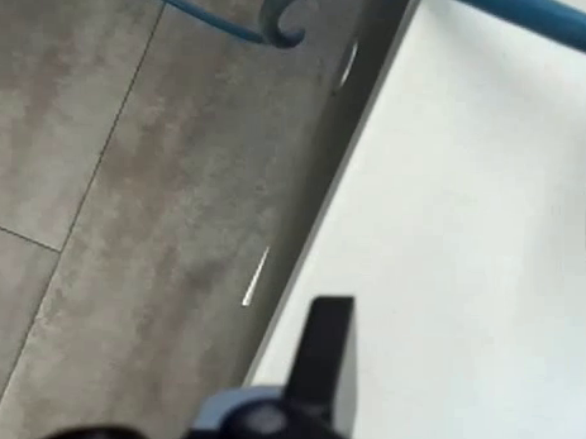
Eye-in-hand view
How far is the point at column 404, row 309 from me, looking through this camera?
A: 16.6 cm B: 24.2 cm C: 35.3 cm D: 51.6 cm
B
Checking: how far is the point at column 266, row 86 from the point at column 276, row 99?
1.8 cm
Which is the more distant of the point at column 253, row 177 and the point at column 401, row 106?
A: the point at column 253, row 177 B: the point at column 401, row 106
A
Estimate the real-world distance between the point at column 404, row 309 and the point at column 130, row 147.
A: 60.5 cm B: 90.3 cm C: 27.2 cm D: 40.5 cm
B
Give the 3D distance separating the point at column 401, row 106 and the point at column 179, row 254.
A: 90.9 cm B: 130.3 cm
A
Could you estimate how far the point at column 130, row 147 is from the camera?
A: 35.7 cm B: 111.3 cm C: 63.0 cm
B
